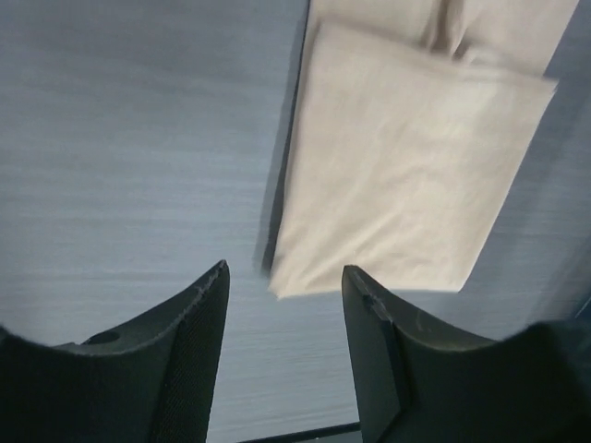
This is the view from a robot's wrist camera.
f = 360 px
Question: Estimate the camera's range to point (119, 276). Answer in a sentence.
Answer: Point (119, 276) has a depth from the camera of 27.2 centimetres.

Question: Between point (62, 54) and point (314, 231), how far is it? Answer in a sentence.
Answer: In the real scene, point (314, 231) and point (62, 54) are separated by 19.8 centimetres, point to point.

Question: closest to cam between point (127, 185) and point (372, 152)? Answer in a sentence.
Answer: Comparing point (127, 185) and point (372, 152), the smaller distance from the camera belongs to point (127, 185).

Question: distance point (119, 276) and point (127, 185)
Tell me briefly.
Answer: Straight-line distance, point (119, 276) to point (127, 185): 7.5 centimetres.

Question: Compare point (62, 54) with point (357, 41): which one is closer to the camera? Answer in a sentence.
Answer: In the depth comparison of point (62, 54) and point (357, 41), the closer one is point (62, 54).

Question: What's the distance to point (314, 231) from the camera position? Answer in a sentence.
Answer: Point (314, 231) is at a depth of 29.1 centimetres.

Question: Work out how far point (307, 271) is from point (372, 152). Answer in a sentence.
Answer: distance from point (307, 271) to point (372, 152) is roughly 11.0 centimetres

